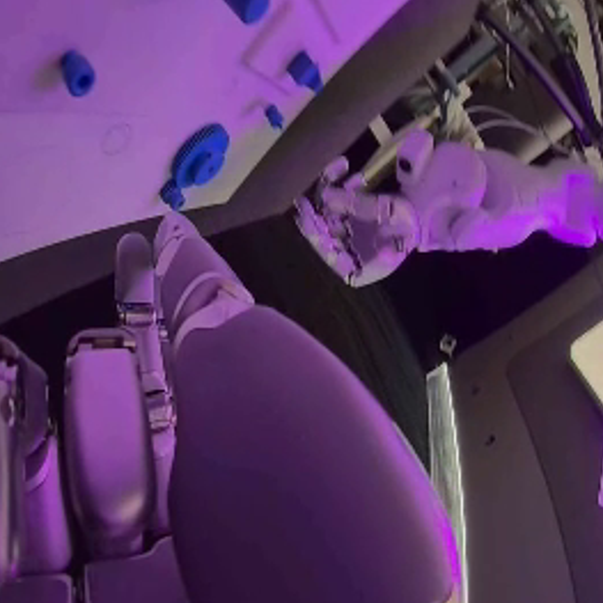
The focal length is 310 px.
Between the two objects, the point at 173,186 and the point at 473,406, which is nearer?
the point at 173,186

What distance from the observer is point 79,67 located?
98 mm

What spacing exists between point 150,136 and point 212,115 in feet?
0.20

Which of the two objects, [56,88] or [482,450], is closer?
[56,88]

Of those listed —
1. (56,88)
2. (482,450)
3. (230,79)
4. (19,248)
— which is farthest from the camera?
(482,450)

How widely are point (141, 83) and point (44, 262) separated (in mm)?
152

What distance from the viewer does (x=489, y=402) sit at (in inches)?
100.18

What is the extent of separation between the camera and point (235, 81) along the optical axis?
0.23 m

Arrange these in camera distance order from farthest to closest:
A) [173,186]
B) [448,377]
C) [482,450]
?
[448,377]
[482,450]
[173,186]

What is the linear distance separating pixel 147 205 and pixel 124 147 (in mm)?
86

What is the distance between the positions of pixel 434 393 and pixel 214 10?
3226 millimetres

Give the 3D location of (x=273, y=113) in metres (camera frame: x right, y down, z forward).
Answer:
(-0.022, -0.144, 0.280)

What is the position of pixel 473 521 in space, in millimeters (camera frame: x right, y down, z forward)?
(1289, 1199, 1852)

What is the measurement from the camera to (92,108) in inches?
5.47

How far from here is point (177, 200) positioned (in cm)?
27.4

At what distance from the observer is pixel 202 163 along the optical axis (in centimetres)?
25.4

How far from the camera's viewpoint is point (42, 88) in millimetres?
102

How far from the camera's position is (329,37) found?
0.26 meters

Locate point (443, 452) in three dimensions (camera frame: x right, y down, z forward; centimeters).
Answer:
(123.0, 97.5, 238.2)

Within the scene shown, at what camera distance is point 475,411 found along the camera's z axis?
256.2cm

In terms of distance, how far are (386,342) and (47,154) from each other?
2.15 metres

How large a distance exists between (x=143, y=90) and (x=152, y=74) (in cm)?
1.0

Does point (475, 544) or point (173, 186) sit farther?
point (475, 544)
